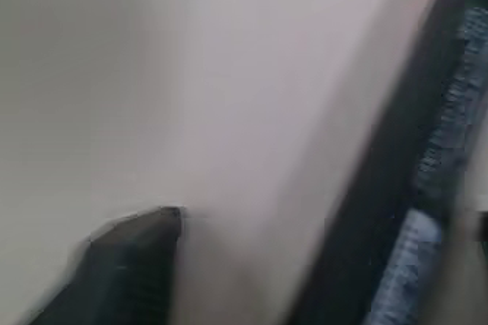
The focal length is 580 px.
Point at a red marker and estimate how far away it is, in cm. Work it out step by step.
Pixel: (417, 196)
Endpoints: (359, 167), (455, 210)
Apparent size = sqrt((455 - 359)**2 + (210 - 167)**2) = 105 px
True size ~ 1.7 cm
Depth = focal length * true size / apparent size = 580 * 1.7 / 105 = 9.4 cm
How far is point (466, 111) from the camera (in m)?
0.099
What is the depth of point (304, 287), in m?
0.086
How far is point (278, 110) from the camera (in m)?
0.115
